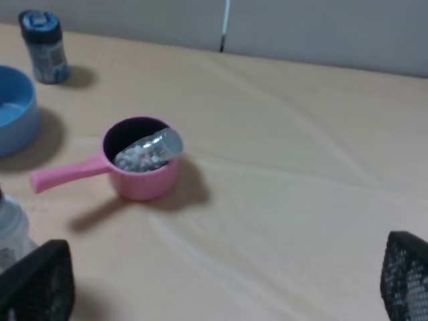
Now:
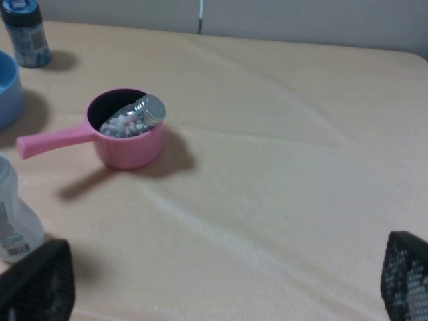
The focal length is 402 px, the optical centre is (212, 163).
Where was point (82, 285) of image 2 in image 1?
out of view
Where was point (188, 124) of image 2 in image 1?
[204, 152]
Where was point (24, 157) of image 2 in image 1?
[37, 191]
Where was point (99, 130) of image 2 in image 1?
[114, 160]
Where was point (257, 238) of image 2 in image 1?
[270, 284]
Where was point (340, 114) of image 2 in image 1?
[363, 147]
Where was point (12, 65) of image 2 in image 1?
[30, 86]
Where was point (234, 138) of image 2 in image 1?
[251, 170]
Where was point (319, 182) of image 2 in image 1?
[338, 224]
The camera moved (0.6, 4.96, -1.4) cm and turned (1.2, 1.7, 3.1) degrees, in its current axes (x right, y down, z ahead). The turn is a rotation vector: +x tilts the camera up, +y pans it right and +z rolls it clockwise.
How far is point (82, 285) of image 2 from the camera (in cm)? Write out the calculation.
In image 1: out of view, so can't triangulate
Depth by eye ≈ 37.6 cm
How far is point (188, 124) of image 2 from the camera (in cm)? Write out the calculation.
In image 1: (204, 152)
Lens distortion: small
With the camera's turn undone = (204, 152) rotated by (-1.2, -1.7, -3.1) degrees = (192, 161)
Disparity in y = 161 - 124 = 37 px
Pixels from centre = 161 - 163 = -2 px
Depth = (focal length × move down - pixels from centre × move ahead) / disparity = (402 × 4.96 - (-2) × (-1.4)) / 37 = (1993.92 - 2.8) / 37 = 1991.12 / 37 = 53.8 cm
